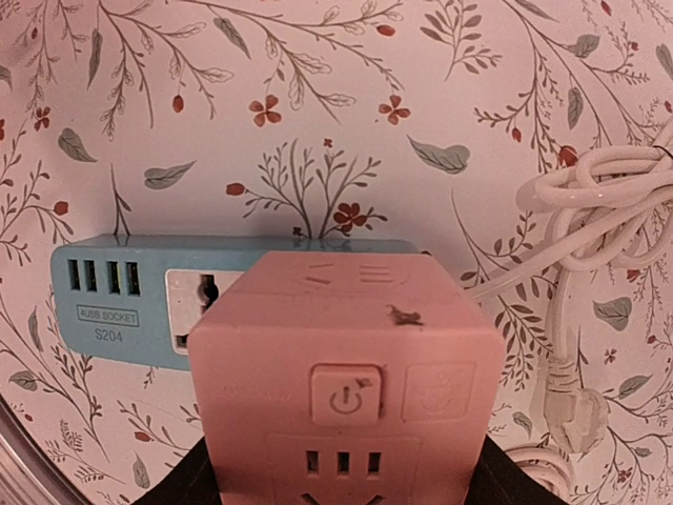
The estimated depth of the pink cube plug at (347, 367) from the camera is 2.4 inches.
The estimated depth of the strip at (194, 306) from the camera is 4.8 inches.
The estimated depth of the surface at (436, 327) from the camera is 2.4 inches.
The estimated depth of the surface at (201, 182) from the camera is 5.8 inches.
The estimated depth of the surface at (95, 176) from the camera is 5.8 inches.
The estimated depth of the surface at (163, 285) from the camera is 4.7 inches.
